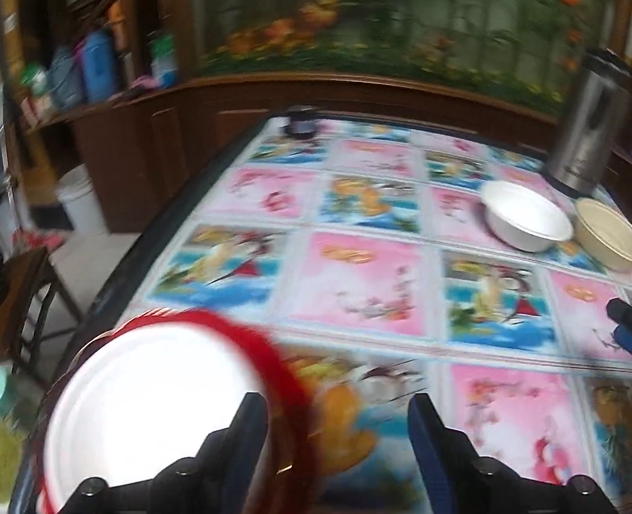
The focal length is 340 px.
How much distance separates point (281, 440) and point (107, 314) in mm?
231

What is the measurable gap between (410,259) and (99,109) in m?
1.513

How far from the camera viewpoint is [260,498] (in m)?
0.147

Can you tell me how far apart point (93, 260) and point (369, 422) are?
5.772ft

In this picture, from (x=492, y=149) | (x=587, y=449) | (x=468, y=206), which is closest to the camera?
(x=587, y=449)

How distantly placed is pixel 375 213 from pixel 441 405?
25.2cm

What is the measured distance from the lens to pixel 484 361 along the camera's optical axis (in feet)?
0.834

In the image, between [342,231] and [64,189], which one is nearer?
[342,231]

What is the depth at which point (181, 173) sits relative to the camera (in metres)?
1.498

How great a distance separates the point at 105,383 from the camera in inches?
6.77

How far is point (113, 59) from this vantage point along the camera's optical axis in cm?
116.7

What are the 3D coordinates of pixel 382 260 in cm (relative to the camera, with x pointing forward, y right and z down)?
(34.9, 6.8, 0.3)

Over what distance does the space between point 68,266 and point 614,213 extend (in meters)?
2.108

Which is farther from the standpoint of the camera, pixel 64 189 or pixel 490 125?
pixel 64 189

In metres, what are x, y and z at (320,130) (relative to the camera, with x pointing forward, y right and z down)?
(0.638, 0.006, -0.250)

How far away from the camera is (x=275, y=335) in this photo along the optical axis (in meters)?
0.278

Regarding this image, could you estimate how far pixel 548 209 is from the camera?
1.258ft

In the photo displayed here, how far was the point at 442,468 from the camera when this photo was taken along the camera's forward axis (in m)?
0.069

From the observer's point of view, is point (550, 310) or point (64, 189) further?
point (64, 189)

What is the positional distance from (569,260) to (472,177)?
21.5 centimetres

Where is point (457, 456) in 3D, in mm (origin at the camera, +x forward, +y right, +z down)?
(71, 37, 50)

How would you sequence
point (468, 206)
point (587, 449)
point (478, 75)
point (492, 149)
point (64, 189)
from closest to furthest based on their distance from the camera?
1. point (587, 449)
2. point (468, 206)
3. point (492, 149)
4. point (478, 75)
5. point (64, 189)

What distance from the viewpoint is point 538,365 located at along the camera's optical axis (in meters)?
0.248
